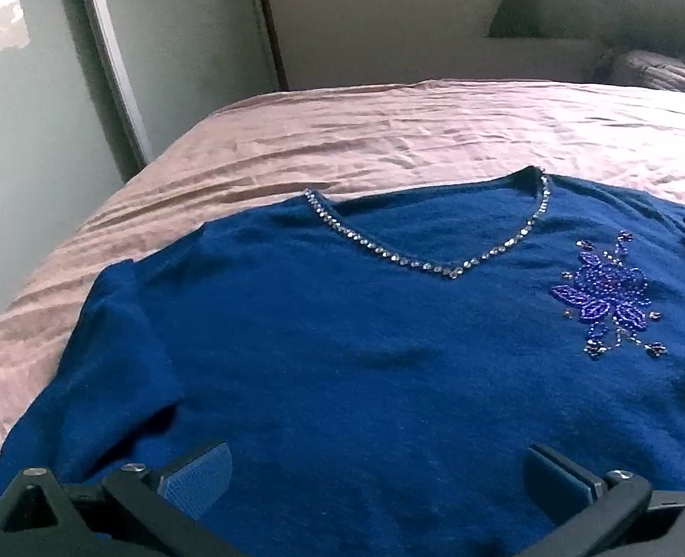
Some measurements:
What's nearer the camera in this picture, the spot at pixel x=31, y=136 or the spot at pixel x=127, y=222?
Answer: The spot at pixel x=127, y=222.
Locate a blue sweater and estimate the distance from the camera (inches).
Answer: x=389, y=343, 9 in
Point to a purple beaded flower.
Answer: x=610, y=300
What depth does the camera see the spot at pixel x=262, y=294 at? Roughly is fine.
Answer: 12 in.
